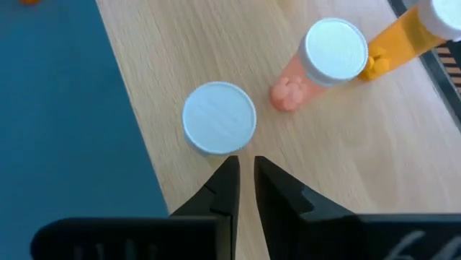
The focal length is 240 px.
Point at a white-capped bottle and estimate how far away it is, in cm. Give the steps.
Location: (219, 118)
Edges: (182, 118), (256, 118)
Size in the image = 256 - 182 = 74 px
Actual size ≈ 2.6 cm
Distance from the camera = focal length · actual size / size in the image = 240 · 2.6 / 74 = 8.4 cm
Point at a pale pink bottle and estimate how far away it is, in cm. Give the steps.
Location: (333, 50)
Edges: (295, 54), (340, 83)
Size in the image = √((340 - 295)² + (83 - 54)²) = 54 px
Actual size ≈ 2.2 cm
Distance from the camera = focal length · actual size / size in the image = 240 · 2.2 / 54 = 9.8 cm
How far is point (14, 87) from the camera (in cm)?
27.9
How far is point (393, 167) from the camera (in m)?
0.149
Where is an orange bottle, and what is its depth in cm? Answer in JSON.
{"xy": [403, 40], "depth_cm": 12.2}
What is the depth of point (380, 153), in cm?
15.0
